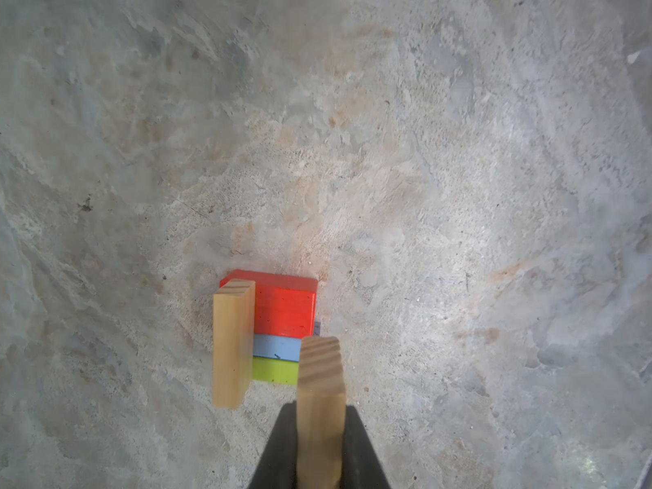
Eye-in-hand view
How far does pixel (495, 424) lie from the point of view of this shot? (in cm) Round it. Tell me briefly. I'd estimate 20 centimetres.
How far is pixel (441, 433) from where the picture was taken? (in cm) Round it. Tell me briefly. Maybe 20 centimetres.
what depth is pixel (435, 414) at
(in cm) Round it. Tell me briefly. Around 20 centimetres.
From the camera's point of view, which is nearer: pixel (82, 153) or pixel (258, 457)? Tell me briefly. Should be pixel (82, 153).
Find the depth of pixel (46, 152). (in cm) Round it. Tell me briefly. Maybe 18 centimetres.
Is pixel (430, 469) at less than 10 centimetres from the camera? Nope.
